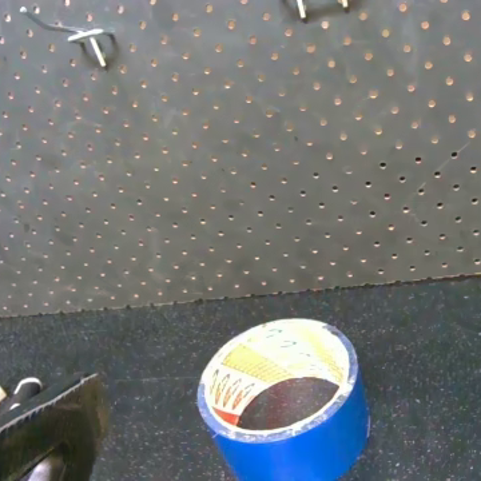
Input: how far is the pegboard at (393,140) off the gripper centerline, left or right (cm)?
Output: Right 6 centimeters.
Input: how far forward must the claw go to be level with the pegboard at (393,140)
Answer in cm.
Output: Around 24 centimeters.
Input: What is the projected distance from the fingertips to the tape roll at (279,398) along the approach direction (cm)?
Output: Around 13 centimeters.
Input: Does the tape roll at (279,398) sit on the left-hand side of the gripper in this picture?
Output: Yes.
